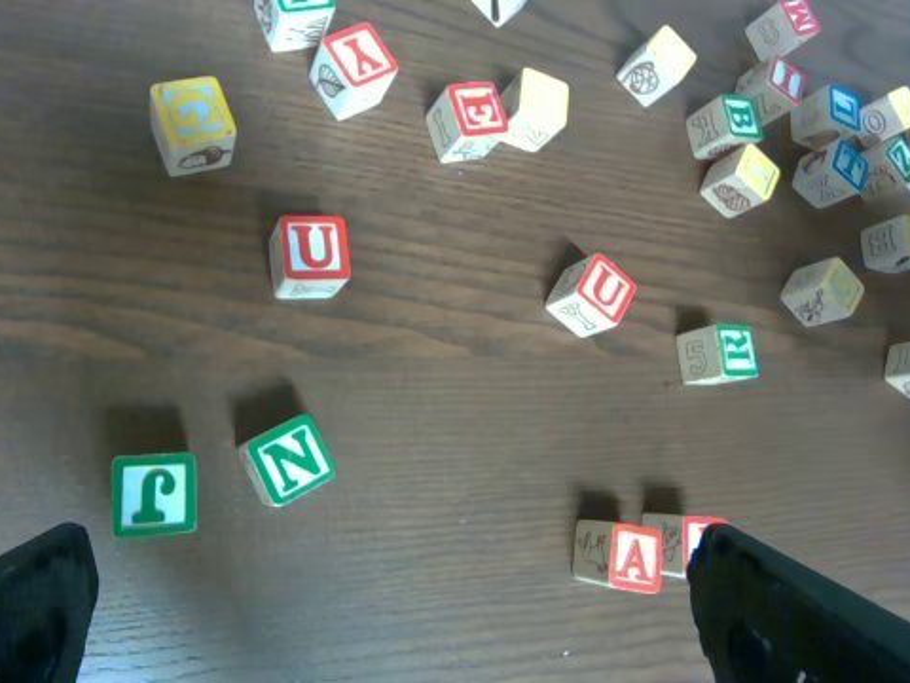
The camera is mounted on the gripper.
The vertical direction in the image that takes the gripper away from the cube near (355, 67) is down.
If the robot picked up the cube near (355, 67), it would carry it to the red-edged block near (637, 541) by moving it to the right in the frame.
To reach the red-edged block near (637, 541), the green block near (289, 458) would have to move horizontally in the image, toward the right.
